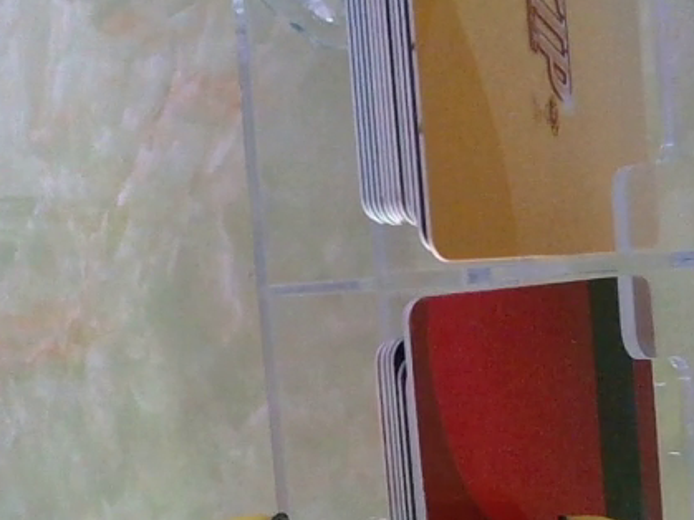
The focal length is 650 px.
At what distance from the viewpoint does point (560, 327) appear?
0.091 meters

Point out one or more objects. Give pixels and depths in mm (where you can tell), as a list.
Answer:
- yellow credit cards (520,73)
- red credit cards (504,456): 82 mm
- clear rack (250,139)

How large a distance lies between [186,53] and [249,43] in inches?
1.54

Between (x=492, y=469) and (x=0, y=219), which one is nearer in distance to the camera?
(x=492, y=469)

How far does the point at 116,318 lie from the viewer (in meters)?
0.318

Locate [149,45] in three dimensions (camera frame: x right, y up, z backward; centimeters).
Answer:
(-8.3, 9.1, -29.2)

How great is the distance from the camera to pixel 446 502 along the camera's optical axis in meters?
0.076

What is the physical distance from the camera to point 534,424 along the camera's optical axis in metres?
0.086

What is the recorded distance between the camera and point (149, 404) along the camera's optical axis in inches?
11.92

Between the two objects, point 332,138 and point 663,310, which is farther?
point 332,138

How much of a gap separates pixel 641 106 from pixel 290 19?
13.0cm

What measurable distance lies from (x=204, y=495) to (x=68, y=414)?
0.118 meters

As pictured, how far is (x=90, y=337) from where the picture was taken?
33.6cm

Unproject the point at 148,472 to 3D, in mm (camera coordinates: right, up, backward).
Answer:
(-92, -99, -306)

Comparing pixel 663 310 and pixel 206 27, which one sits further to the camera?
pixel 206 27

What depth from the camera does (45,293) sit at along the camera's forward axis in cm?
36.6

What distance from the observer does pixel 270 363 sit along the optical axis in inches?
9.70

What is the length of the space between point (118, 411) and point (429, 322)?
280mm
